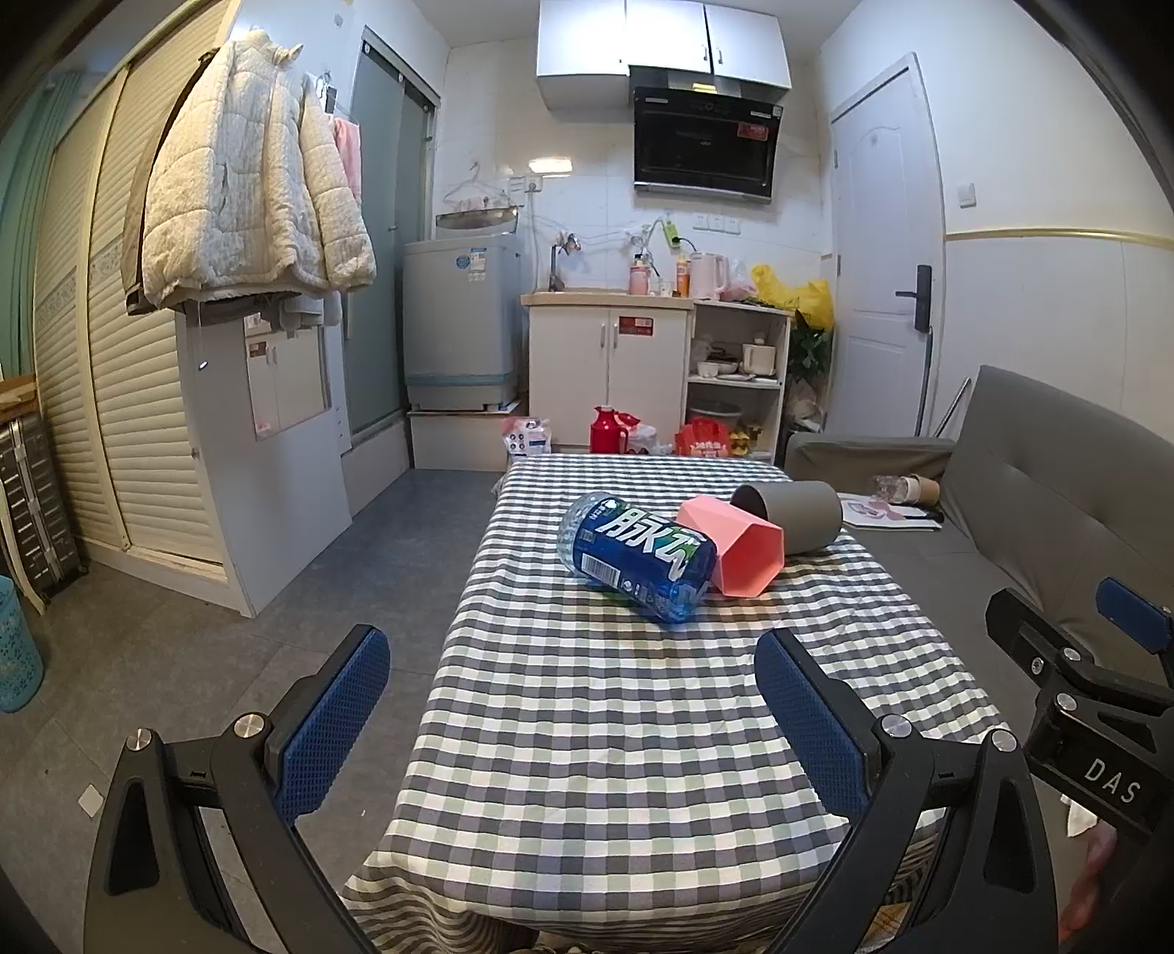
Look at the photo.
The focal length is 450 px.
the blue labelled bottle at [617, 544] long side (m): 0.122
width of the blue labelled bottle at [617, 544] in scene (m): 0.061
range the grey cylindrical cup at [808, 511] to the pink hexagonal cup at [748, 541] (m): 0.097
